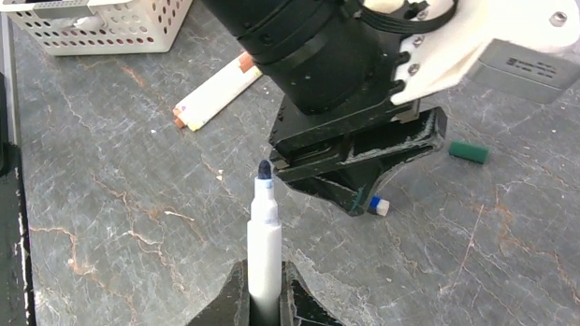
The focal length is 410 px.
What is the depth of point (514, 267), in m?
0.293
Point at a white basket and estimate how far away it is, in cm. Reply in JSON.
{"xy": [77, 26], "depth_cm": 46.8}
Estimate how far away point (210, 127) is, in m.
0.426
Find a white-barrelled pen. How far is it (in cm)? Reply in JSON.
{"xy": [264, 228], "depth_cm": 10.3}
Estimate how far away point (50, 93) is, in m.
0.521
